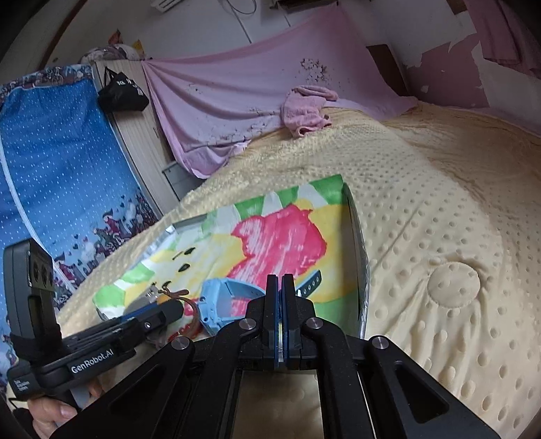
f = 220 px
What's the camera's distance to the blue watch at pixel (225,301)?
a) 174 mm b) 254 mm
a
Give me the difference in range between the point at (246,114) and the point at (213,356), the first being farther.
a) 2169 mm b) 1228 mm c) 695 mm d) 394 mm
b
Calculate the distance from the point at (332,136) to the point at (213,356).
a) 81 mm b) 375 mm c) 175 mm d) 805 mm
d
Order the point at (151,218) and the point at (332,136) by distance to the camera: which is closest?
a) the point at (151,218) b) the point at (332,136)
b
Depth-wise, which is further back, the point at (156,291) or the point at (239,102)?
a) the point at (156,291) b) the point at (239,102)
b
